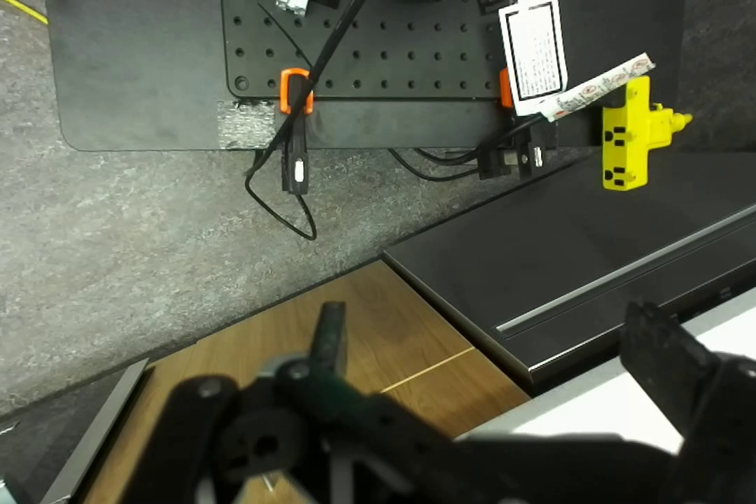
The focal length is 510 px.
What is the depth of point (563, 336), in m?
0.550
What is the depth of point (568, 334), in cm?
54.6
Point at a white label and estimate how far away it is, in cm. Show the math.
Pixel: (537, 32)
Edge pixels: (507, 60), (563, 52)
Size in the image = √((563 − 507)² + (60 − 52)²) = 57 px
Physical size ≈ 5.2 cm
Distance from the camera = focal length × physical size ÷ size in the image = 510 × 5.2 ÷ 57 = 46.5 cm
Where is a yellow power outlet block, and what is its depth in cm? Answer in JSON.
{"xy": [640, 124], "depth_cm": 49.6}
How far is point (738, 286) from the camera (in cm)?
54.0
